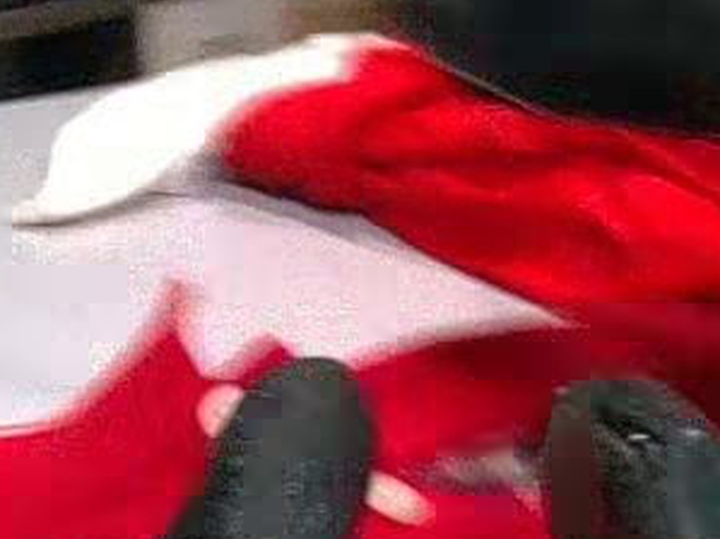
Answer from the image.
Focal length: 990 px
Q: Quick one: depth of the spot at pixel x=641, y=193? (in millimeters) Roughly is fine.
A: 393mm
Q: how far away is the spot at pixel x=25, y=237 from the camera in this shot
(in millimeters) Roughly is fine.
A: 463mm
Q: How far does the spot at pixel x=689, y=306 sit from the spot at pixel x=25, y=237? (in millimeters) Roughly is fine.
A: 299mm
Q: Which is at a greater distance from the camera, the spot at pixel x=256, y=333 or the spot at pixel x=220, y=511?
A: The spot at pixel x=256, y=333
